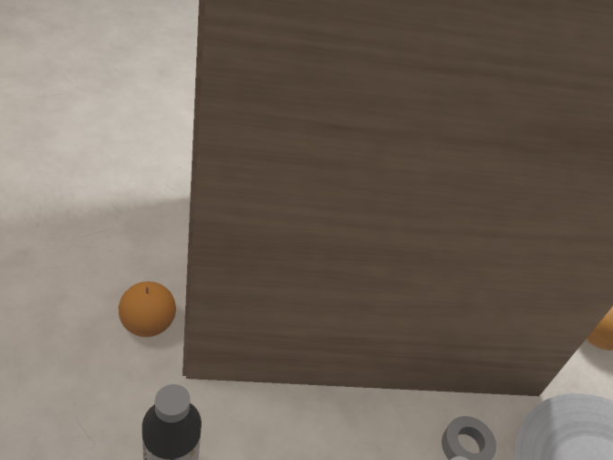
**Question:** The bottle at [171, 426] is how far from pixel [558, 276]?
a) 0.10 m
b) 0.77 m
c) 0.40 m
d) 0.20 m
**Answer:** c

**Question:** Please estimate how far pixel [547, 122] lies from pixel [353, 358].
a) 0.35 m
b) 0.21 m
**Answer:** a

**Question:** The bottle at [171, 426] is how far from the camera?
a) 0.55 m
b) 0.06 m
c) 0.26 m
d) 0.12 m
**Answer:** a

